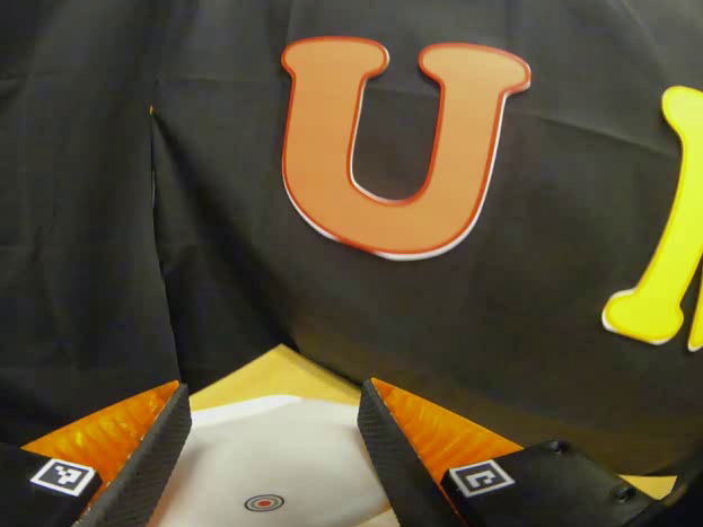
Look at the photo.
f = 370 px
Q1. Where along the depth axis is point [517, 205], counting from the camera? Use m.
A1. about 0.329 metres

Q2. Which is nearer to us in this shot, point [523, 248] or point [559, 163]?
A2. point [559, 163]

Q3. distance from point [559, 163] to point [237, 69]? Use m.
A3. about 0.438 metres

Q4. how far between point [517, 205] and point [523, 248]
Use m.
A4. about 0.049 metres

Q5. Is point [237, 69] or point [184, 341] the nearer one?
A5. point [237, 69]

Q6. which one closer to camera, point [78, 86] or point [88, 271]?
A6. point [78, 86]

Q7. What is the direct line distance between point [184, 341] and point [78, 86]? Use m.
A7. about 0.618 metres

